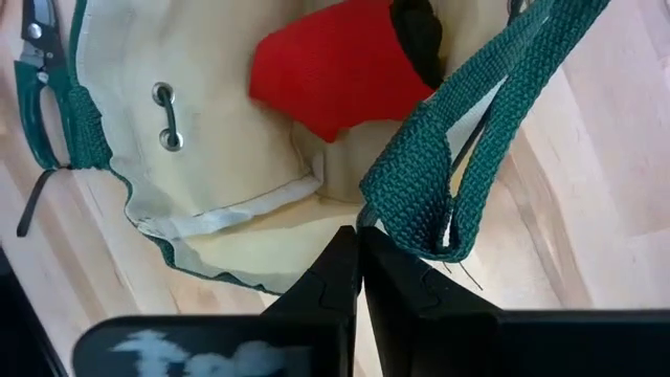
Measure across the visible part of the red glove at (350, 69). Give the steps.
Physical span: about 7.3 cm
Endpoints: (274, 107), (400, 45)
Span in the image = sqrt((400 - 274)^2 + (107 - 45)^2) = 140 px
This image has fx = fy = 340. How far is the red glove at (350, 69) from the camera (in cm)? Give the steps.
Distance from the camera = focal length * physical span / span in the image = 340 * 7.3 / 140 = 17.7 cm
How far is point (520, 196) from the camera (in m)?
0.219
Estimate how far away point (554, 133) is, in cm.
20.8
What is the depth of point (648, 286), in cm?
20.9
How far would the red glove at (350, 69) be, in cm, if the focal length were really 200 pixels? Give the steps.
Distance from the camera = focal length * physical span / span in the image = 200 * 7.3 / 140 = 10.4 cm
